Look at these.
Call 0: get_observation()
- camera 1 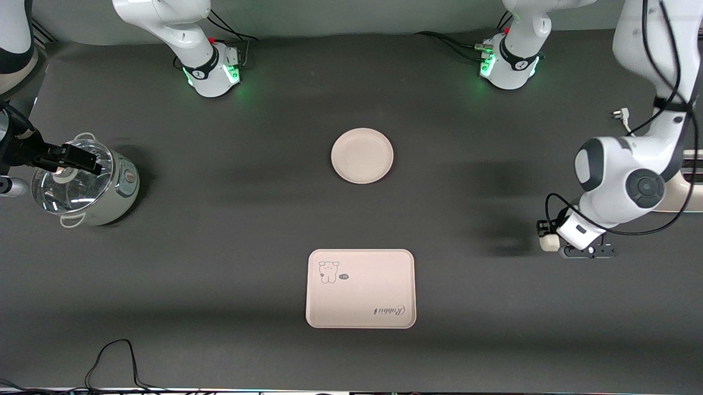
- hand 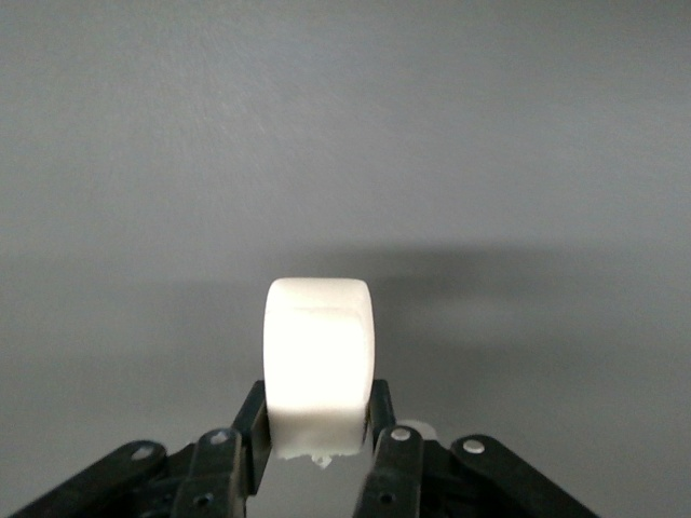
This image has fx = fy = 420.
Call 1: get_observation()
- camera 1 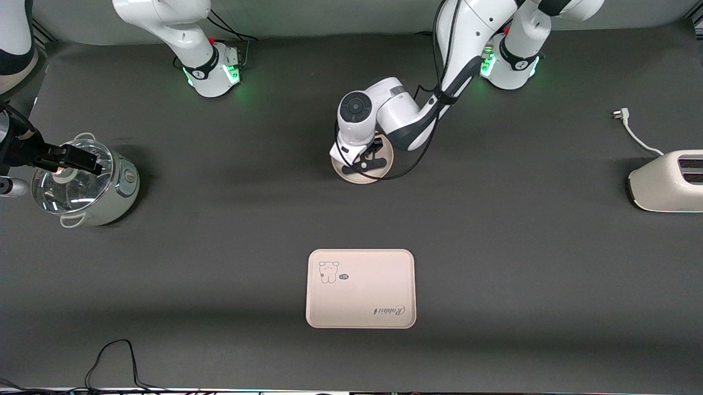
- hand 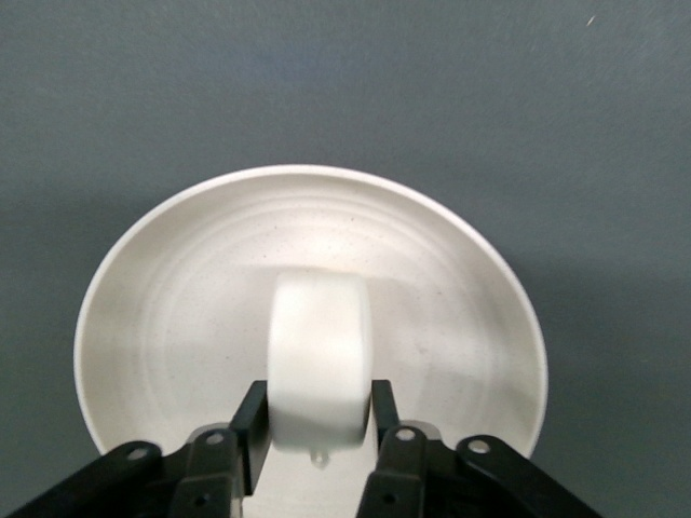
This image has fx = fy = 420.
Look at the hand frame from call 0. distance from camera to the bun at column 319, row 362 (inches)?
5.4 inches

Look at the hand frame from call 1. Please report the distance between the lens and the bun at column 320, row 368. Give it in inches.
5.4 inches

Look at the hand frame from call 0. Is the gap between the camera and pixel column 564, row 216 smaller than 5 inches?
no

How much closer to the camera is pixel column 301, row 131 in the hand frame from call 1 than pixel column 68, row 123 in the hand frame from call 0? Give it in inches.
2.3 inches

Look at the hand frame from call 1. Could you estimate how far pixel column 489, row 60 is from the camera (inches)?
6.4 inches

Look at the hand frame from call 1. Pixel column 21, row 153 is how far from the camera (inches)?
7.0 inches

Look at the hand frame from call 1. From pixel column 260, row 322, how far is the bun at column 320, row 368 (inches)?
2.5 inches

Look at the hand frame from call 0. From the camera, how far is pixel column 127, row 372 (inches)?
10.2 inches

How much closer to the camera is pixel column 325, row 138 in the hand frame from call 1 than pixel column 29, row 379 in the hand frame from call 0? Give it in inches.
3.4 inches

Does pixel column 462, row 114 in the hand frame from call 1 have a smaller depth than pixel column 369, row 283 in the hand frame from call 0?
yes

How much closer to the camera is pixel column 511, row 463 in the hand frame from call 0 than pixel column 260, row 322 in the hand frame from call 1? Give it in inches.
3.5 inches

